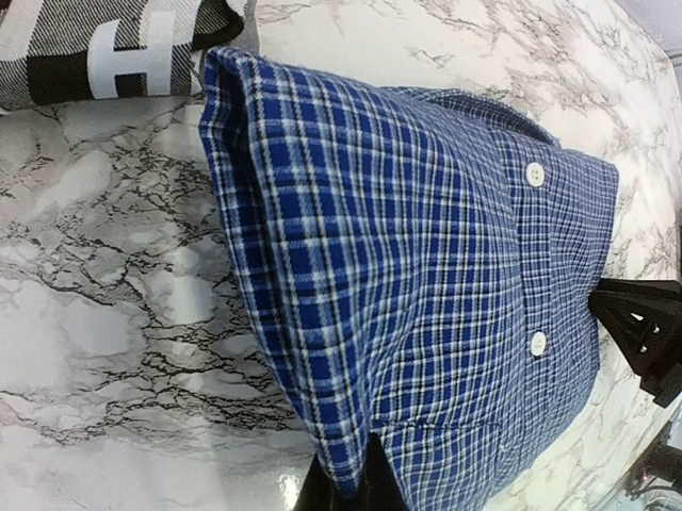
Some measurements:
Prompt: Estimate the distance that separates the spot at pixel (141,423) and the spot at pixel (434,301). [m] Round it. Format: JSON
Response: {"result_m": 0.14}

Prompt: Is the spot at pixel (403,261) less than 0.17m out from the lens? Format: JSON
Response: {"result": true}

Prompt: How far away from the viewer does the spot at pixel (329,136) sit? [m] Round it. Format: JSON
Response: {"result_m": 0.08}

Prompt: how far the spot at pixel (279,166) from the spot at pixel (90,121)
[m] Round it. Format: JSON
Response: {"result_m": 0.12}

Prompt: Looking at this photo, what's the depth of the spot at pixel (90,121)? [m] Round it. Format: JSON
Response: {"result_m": 0.12}

